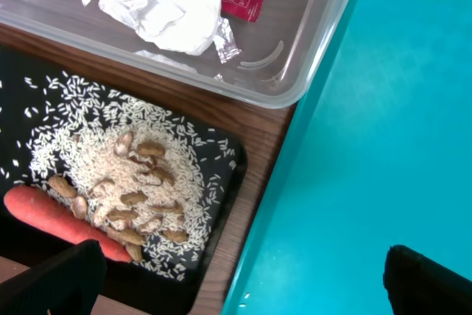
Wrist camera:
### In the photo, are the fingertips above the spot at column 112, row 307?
Yes.

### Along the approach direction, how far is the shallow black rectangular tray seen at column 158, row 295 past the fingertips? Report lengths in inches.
5.1 inches.

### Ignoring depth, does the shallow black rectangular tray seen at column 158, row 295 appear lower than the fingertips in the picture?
Yes.

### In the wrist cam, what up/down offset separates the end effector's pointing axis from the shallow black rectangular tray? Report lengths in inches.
Down 7.3 inches.

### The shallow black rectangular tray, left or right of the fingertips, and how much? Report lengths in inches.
Left 3.4 inches.

